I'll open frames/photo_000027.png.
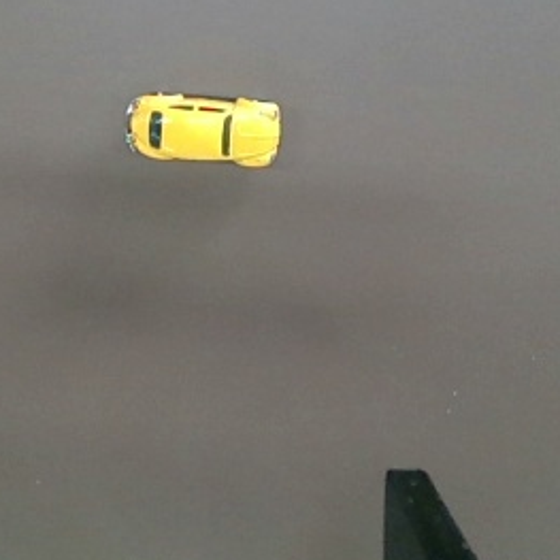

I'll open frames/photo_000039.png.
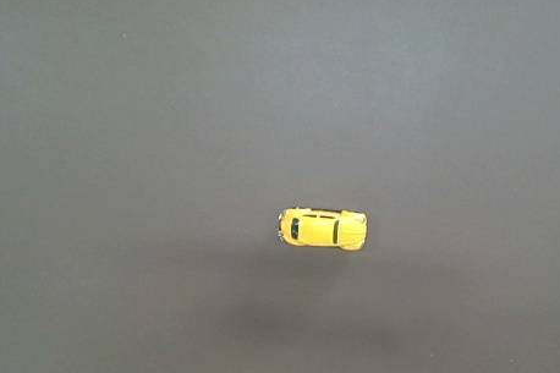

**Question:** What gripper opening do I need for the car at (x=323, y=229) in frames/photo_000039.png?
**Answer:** 4.4 centimetres wide.

